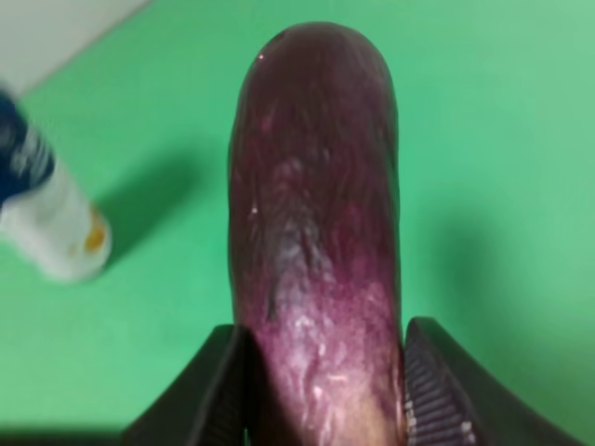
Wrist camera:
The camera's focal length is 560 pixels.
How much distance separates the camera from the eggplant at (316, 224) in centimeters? Roughly 10 cm
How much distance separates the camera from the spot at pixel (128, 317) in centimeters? Roughly 28 cm
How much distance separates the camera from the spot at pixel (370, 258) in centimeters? Roughly 10 cm
